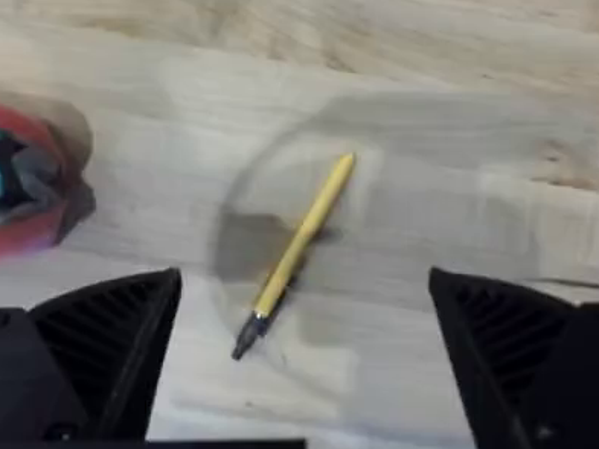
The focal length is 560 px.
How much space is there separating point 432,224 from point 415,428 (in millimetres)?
135

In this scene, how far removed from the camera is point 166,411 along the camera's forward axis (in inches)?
14.29

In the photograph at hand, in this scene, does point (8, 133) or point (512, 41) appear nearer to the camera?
point (8, 133)

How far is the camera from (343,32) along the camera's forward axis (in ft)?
1.094

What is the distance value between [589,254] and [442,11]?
174 mm

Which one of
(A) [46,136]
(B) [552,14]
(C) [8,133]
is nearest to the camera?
(C) [8,133]

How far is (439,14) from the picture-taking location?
33.1 cm

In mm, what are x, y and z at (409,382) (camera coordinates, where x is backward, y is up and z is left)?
(-358, -102, -71)

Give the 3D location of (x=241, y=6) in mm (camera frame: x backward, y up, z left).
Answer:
(-333, 129, 34)

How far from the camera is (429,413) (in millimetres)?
360

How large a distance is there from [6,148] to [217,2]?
0.480ft

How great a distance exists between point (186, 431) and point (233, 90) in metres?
0.222

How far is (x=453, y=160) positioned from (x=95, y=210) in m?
0.223

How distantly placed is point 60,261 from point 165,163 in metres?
0.092

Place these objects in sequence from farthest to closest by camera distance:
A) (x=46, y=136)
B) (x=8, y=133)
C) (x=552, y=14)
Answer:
(x=552, y=14) > (x=46, y=136) > (x=8, y=133)

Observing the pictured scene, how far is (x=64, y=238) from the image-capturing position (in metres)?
0.350

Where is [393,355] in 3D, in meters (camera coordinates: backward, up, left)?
(-0.356, -0.084, -0.060)

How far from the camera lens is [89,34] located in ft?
1.102

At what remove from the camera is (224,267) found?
1.151ft

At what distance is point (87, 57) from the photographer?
0.337 metres

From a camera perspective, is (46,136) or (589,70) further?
(589,70)

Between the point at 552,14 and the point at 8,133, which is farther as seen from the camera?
the point at 552,14

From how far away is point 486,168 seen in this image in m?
0.341
